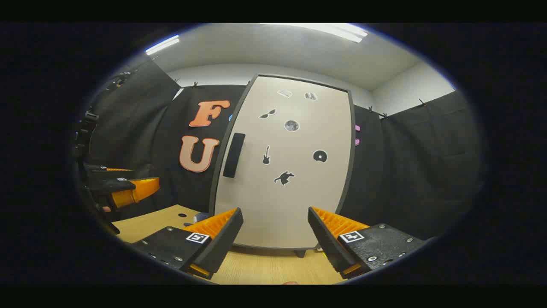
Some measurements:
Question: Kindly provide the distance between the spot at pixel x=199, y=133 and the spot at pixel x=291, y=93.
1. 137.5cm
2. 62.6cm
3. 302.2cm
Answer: 2

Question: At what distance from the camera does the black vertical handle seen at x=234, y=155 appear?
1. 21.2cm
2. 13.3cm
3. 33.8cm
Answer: 3

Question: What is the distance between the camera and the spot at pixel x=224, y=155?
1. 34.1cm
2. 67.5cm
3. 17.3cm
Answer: 1

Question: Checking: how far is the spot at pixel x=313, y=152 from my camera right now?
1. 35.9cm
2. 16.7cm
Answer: 1

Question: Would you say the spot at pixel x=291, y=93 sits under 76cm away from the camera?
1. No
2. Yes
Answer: 2

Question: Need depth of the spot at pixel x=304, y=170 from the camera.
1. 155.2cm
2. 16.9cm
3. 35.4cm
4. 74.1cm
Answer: 3

